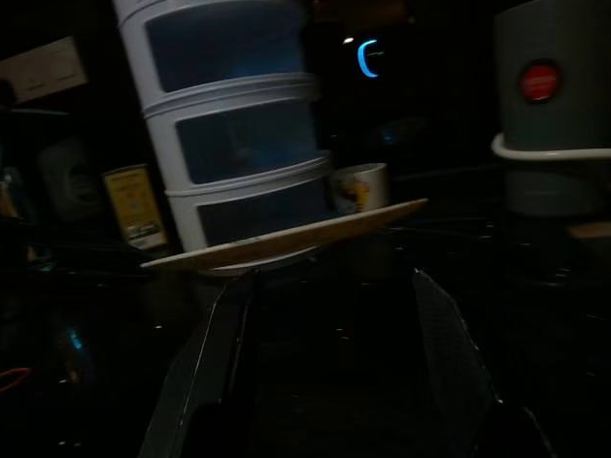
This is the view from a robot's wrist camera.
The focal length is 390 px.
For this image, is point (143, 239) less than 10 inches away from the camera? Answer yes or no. No.
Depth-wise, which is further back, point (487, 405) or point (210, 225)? Point (210, 225).
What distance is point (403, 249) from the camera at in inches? ~17.9 inches.
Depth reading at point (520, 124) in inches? ~17.3 inches.
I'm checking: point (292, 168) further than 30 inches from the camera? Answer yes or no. No.
